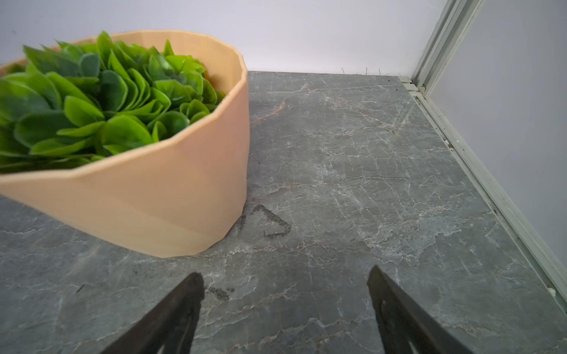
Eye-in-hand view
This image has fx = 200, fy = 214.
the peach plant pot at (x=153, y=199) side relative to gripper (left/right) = left
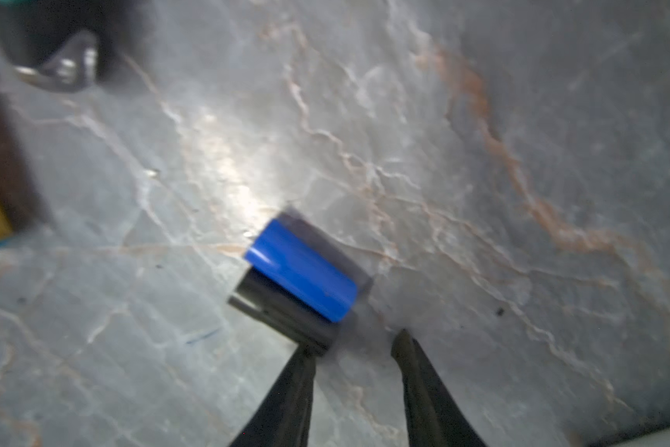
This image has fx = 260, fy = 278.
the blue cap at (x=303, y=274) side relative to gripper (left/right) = left
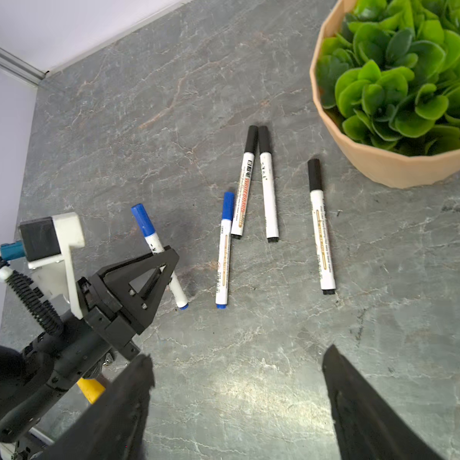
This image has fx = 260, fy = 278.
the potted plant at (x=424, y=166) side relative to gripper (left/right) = right
